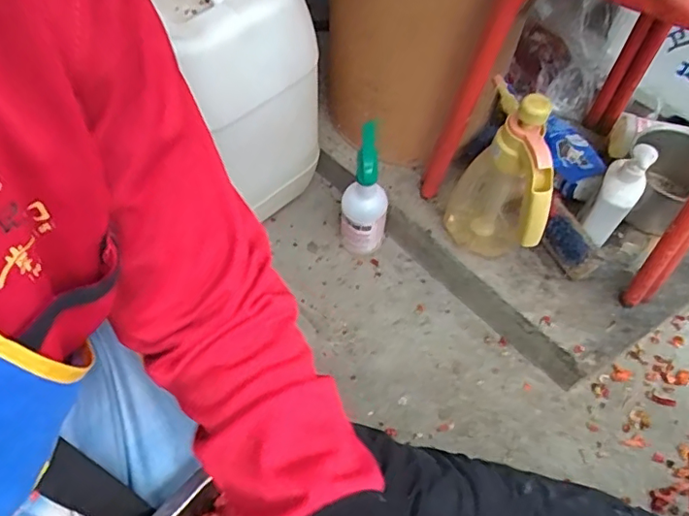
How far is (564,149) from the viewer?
0.905 m

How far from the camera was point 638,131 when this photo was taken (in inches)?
39.77

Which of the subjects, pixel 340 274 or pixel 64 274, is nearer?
pixel 64 274

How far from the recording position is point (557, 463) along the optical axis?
770 millimetres

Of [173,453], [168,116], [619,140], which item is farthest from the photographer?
[619,140]

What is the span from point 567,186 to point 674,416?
1.279 ft

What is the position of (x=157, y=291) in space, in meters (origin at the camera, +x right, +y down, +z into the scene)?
(-0.101, 0.018, 0.294)

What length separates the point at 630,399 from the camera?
832mm

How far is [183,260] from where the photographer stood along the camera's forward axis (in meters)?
0.295

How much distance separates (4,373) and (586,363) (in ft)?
2.544

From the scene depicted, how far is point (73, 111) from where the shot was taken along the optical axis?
204mm

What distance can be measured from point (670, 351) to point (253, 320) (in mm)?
776

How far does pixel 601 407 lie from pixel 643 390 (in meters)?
0.086

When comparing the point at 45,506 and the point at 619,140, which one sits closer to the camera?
the point at 45,506

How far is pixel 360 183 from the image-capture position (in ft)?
2.610

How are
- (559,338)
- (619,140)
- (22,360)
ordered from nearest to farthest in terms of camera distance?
(22,360)
(559,338)
(619,140)

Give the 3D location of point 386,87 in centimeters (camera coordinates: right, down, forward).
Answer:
(6.3, -25.3, 81.1)

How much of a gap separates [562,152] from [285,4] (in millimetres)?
510

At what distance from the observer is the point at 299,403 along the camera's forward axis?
0.321 m

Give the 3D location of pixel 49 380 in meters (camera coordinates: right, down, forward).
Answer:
(-0.121, 0.051, 0.225)

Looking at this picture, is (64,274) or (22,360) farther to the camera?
(64,274)

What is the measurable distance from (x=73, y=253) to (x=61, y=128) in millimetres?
68

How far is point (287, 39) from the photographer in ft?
2.338
